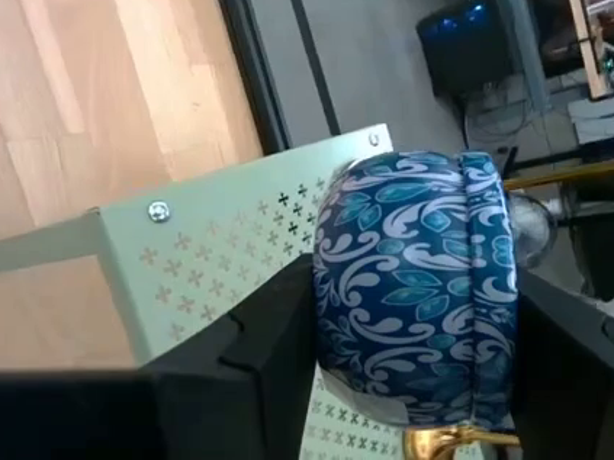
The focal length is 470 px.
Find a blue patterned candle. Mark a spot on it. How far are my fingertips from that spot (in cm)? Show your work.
Where the fingertips would meet: at (408, 276), depth ≈ 10.9 cm
Blue patterned candle: at (415, 293), depth ≈ 8.4 cm
Ahead = object depth − fingertip depth = 8.4 − 10.9 = -2.5 cm
Right of the fingertips ≈ -0.1 cm
Down from the fingertips ≈ -0.1 cm
Total distance = √(ahead² + right² + down²) = √((-2.5)² + (-0.1)² + (-0.1)²) = 2.5 cm
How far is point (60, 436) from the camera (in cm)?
3.5
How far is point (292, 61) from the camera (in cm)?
180.9
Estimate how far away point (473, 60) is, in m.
2.706
